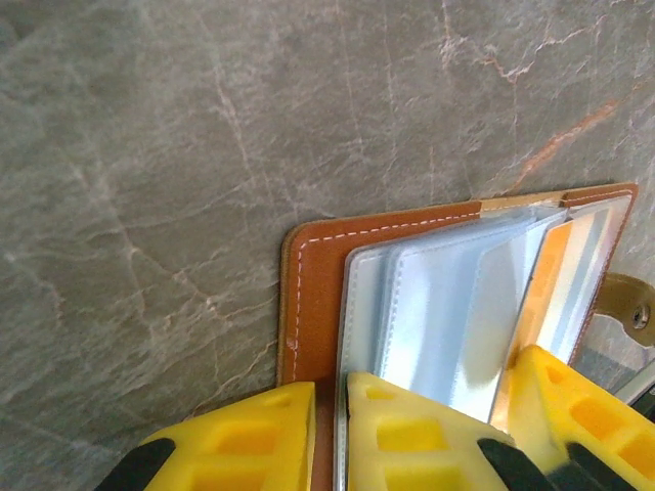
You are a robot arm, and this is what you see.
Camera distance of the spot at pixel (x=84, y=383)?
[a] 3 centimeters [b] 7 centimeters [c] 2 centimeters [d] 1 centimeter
b
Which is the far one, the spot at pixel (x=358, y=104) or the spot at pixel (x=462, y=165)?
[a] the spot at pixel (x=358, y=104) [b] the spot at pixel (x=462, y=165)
b
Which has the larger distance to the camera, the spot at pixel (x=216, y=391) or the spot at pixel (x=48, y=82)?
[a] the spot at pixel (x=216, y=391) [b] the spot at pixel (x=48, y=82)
a
